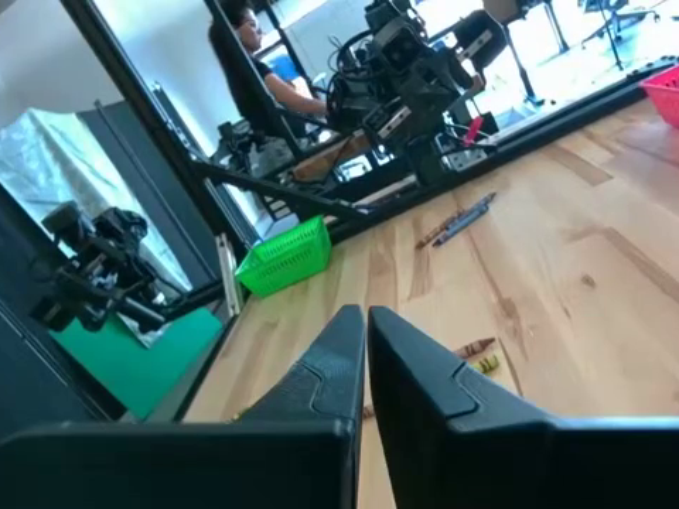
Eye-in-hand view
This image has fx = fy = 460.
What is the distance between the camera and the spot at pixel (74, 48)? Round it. 296 cm.
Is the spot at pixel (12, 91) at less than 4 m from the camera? Yes.
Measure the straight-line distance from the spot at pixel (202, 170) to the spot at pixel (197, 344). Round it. 174 cm.
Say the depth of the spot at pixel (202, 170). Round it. 76 cm.
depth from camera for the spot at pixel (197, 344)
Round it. 232 cm.
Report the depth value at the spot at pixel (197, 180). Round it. 76 cm.
